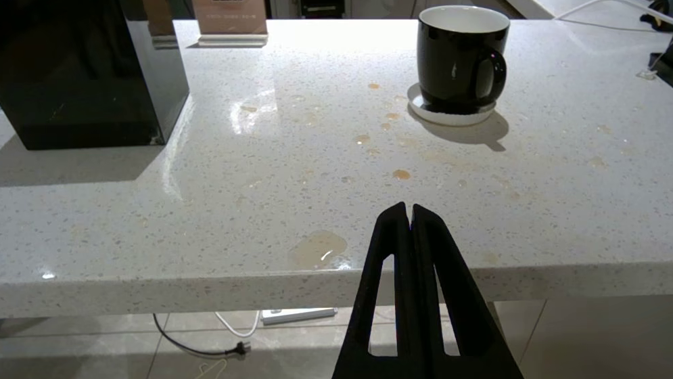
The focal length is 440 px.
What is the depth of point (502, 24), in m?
0.436
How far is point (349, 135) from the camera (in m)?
0.464
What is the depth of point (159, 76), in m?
0.420
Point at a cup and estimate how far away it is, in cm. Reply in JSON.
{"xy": [460, 58], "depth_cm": 43.6}
